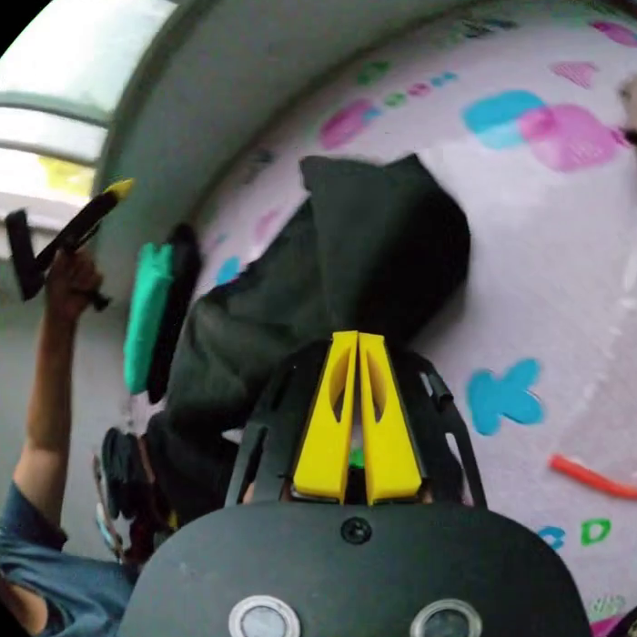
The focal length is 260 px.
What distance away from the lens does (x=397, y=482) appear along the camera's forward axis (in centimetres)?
5.4

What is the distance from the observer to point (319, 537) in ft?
0.132

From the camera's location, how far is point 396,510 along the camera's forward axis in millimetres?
43

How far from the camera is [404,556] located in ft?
0.112

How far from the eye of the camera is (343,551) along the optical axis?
0.037m
